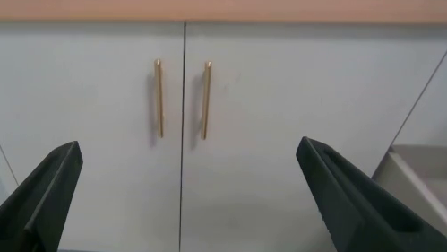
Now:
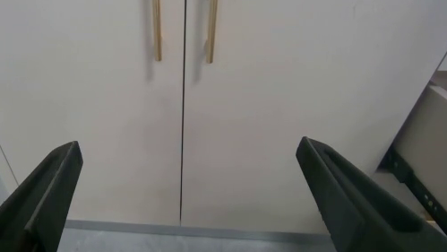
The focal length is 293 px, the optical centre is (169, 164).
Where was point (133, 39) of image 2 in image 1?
[139, 116]
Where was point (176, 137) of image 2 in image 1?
[176, 188]
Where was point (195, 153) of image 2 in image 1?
[192, 201]
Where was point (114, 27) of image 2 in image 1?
[122, 107]
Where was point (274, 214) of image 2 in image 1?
[263, 248]
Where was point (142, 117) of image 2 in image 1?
[146, 173]
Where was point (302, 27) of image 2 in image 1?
[281, 110]
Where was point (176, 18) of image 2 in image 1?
[176, 102]
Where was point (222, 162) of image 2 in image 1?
[216, 208]
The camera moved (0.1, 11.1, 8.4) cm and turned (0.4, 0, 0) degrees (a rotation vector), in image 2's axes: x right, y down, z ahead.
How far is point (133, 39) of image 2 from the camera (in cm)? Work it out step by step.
Match in image 1: (139, 116)
Lens distortion: small
With the camera's turn undone = (139, 116) rotated by (-0.4, 0, 0) degrees = (139, 118)
Shift in y = 118 - 39 = 79 px
Pixels from centre = 118 - 164 = -46 px
Depth = (focal length * move down - pixels from centre * move ahead) / shift = (293 * 11.1 - (-46) * 8.4) / 79 = (3252.3 - (-386.4)) / 79 = 3638.7 / 79 = 46.1 cm
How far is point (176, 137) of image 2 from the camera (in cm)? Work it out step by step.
Match in image 1: (176, 188)
Lens distortion: small
With the camera's turn undone = (176, 188) rotated by (-0.4, 0, 0) degrees = (176, 190)
Shift in y = 190 - 137 = 53 px
Pixels from centre = 190 - 164 = 26 px
Depth = (focal length * move down - pixels from centre * move ahead) / shift = (293 * 11.1 - 26 * 8.4) / 53 = (3252.3 - 218.4) / 53 = 3033.9 / 53 = 57.2 cm
